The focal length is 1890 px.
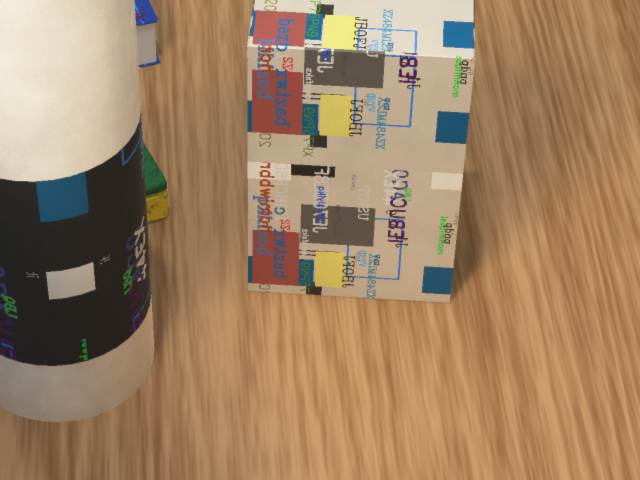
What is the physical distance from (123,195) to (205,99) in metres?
0.25

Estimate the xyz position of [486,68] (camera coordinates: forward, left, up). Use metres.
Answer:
(1.087, -0.096, 0.099)

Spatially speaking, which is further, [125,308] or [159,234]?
[159,234]

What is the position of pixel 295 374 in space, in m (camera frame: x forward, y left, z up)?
(0.917, 0.012, -0.065)

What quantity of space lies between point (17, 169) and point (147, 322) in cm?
14.0

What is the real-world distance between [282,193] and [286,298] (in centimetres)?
7.0

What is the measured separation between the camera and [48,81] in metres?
0.75

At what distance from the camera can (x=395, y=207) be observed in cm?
90.9

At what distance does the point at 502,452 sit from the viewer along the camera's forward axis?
0.89m

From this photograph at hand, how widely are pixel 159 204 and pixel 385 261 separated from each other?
0.13 m

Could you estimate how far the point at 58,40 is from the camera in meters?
0.74

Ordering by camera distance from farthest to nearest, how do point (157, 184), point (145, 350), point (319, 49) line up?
point (157, 184), point (145, 350), point (319, 49)

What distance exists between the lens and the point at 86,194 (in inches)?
31.41

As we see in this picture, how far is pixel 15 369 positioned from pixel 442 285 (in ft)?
0.71

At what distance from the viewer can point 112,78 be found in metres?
0.77

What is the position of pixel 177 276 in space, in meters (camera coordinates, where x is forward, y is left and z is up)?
(0.962, 0.073, -0.019)

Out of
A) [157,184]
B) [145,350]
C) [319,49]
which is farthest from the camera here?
[157,184]

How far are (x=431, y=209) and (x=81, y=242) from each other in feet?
0.60

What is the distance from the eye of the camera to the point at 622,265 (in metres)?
0.98

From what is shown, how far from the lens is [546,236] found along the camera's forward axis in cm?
99.0

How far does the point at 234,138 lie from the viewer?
40.89 inches

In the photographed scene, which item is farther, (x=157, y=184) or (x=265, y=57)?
(x=157, y=184)
